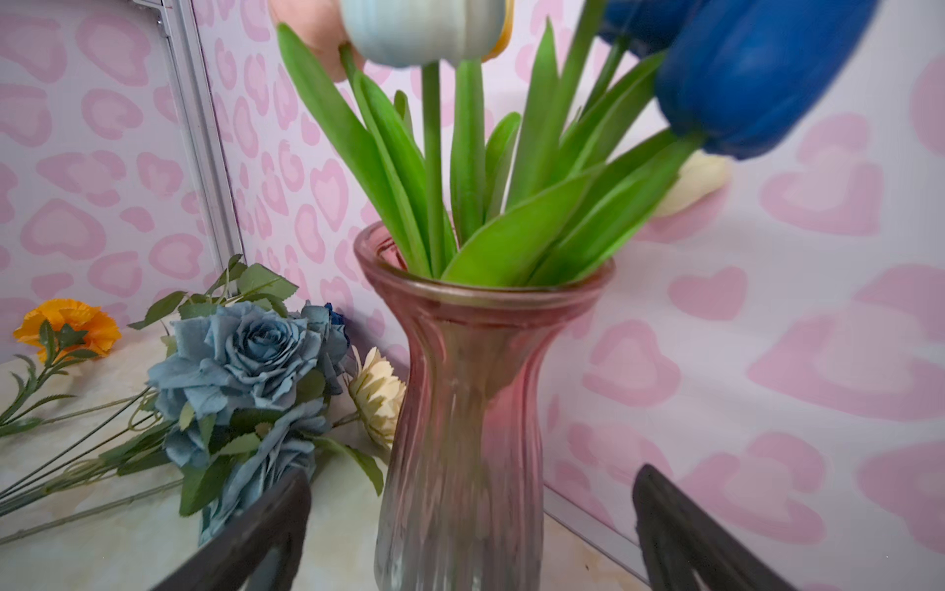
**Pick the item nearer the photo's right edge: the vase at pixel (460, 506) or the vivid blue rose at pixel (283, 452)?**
the vase

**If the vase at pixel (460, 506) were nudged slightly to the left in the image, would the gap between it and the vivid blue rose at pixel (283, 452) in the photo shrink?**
yes

